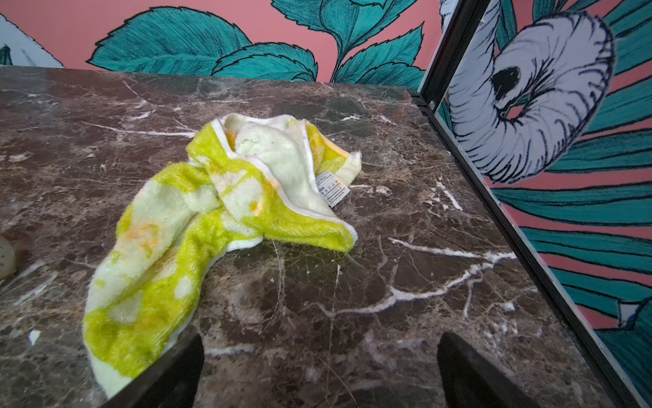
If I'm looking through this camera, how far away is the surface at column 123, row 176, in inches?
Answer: 8.4 inches
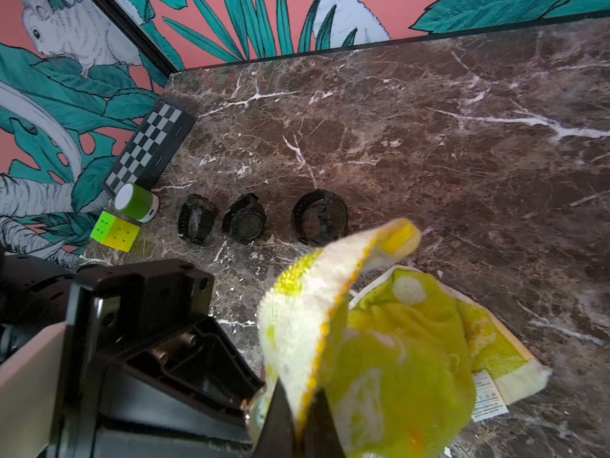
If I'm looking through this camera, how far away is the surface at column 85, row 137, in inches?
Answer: 23.6 inches
